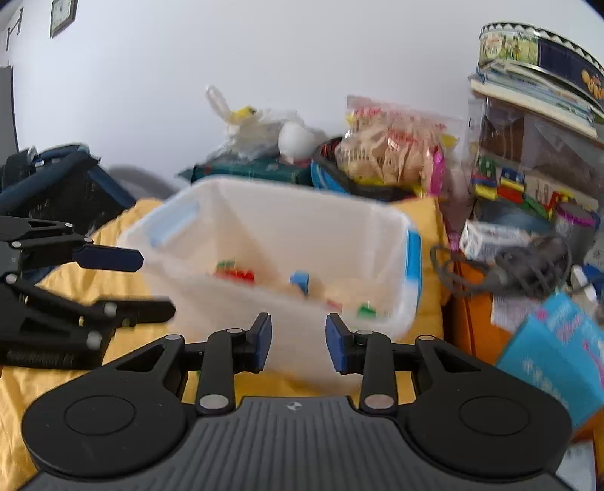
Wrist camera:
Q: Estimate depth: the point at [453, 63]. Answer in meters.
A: About 0.445m.
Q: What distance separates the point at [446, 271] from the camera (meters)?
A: 0.247m or so.
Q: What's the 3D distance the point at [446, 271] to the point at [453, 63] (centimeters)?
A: Around 52.4cm, point to point.
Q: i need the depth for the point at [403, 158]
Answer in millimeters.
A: Approximately 451mm.
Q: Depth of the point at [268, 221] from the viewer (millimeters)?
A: Approximately 349mm.
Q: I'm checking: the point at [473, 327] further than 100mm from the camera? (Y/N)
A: Y
